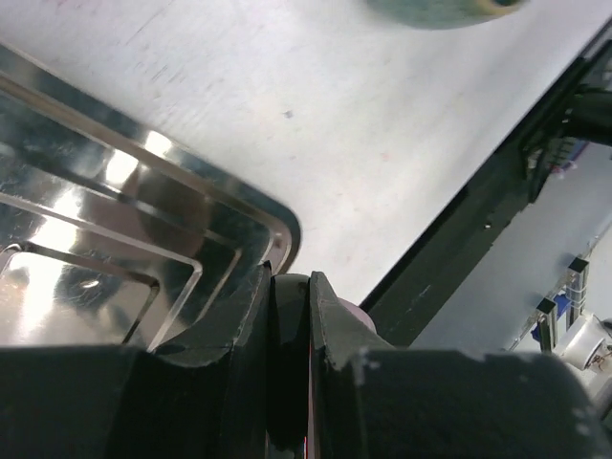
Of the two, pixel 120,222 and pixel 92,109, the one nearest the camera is pixel 92,109.
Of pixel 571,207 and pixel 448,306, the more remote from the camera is pixel 571,207.
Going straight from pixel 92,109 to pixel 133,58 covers 3.3 cm.
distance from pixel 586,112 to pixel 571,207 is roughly 26.9 cm
